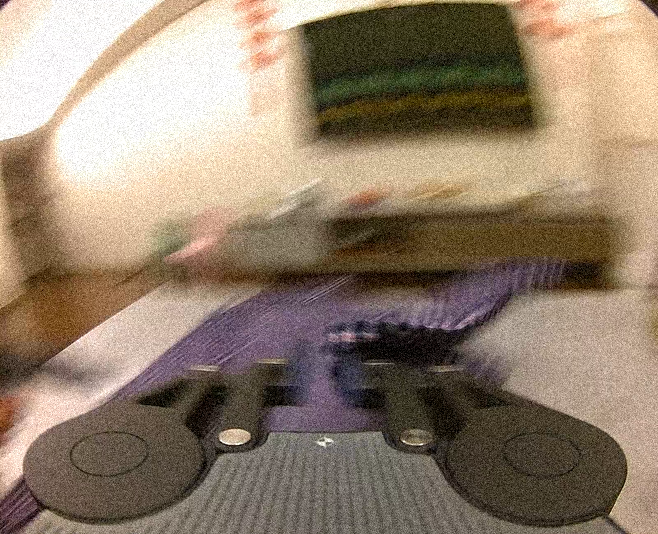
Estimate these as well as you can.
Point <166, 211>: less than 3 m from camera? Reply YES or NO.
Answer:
YES
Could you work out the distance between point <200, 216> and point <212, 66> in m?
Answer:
1.0
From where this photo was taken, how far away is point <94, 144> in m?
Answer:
1.8
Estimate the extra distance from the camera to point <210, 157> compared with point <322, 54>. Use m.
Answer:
0.4
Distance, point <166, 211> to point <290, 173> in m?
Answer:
1.0
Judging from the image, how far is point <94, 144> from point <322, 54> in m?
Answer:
2.0
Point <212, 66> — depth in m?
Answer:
1.5
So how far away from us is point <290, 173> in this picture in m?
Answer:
1.7
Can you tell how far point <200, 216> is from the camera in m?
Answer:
1.9
